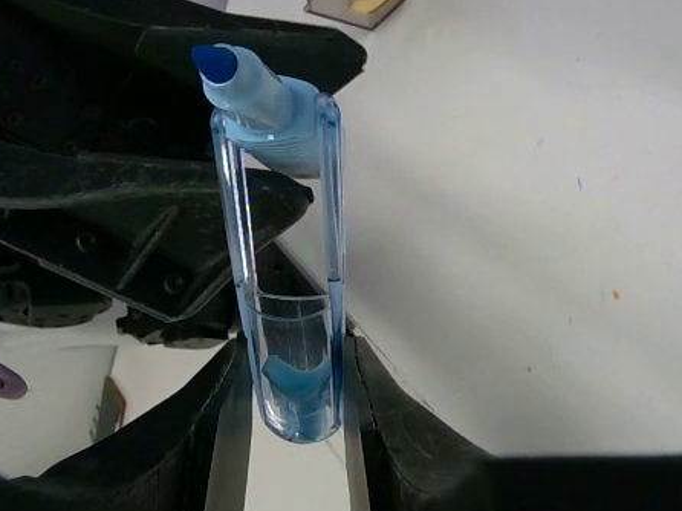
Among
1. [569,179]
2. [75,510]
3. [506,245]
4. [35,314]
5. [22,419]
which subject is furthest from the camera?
[22,419]

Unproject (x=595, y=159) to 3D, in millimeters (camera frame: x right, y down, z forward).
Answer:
(138, -52, 331)

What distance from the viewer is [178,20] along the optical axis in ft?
0.586

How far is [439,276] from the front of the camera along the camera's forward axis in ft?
1.361

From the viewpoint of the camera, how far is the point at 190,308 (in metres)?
0.191

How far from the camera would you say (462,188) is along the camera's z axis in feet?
1.314

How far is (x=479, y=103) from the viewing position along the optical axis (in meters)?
0.391

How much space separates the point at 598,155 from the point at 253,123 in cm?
26.5

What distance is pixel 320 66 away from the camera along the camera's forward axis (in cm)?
16.7

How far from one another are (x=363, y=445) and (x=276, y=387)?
0.063 m

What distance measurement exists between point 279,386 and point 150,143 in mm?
108

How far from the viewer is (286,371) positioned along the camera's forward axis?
14.2cm

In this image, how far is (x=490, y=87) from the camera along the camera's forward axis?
38.4cm

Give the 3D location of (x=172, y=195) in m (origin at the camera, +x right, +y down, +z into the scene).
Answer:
(-0.044, -0.016, 0.156)

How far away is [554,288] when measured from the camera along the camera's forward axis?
349 mm

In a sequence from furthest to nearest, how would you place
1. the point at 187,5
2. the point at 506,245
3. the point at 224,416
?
1. the point at 506,245
2. the point at 187,5
3. the point at 224,416

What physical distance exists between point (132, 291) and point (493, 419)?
26.5cm

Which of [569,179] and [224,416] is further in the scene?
[569,179]

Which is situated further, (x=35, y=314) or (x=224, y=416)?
(x=35, y=314)

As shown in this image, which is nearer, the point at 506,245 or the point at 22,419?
the point at 506,245

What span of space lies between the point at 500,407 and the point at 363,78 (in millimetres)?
266

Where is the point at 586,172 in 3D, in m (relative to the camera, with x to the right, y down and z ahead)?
(0.134, -0.045, 0.335)
